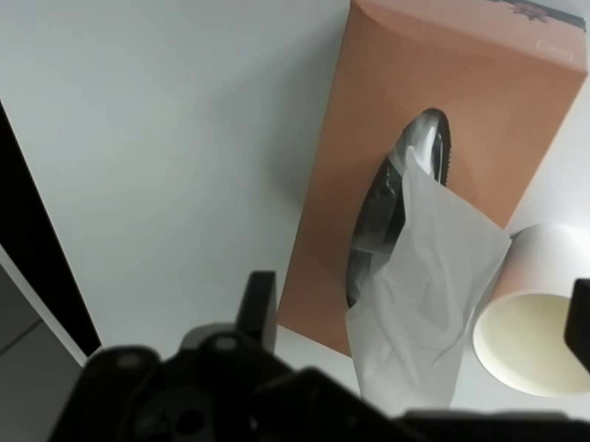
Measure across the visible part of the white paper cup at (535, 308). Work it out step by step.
Physical size ~ 12.2 cm
Edge pixels: (534, 394), (536, 225)
Size in the image = sqrt((536 - 534)**2 + (394 - 225)**2) = 169 px
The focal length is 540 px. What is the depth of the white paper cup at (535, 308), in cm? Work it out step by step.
Distance from the camera = focal length * physical size / size in the image = 540 * 12.2 / 169 = 39.0 cm
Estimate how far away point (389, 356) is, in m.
0.292
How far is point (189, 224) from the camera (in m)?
0.558
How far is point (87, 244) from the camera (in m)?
0.632
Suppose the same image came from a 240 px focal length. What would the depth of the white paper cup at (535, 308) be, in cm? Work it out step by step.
Distance from the camera = focal length * physical size / size in the image = 240 * 12.2 / 169 = 17.3 cm
